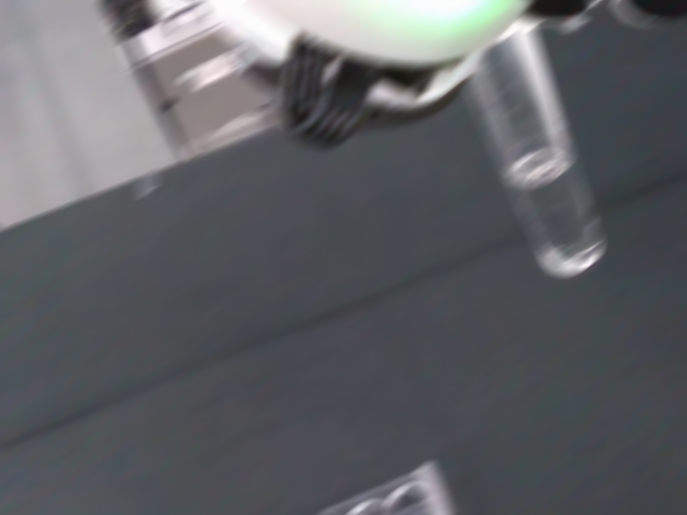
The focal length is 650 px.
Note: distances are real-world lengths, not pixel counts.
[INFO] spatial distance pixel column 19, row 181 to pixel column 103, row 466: 50.9 inches
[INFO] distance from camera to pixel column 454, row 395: 19.0 inches
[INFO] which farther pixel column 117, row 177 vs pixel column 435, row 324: pixel column 117, row 177
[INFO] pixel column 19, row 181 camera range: 63.0 inches
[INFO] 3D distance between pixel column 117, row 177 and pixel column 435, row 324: 46.4 inches
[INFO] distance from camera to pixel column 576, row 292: 20.7 inches
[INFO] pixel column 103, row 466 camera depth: 20.1 inches
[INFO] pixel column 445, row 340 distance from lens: 20.5 inches
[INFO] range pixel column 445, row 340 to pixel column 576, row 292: 4.4 inches
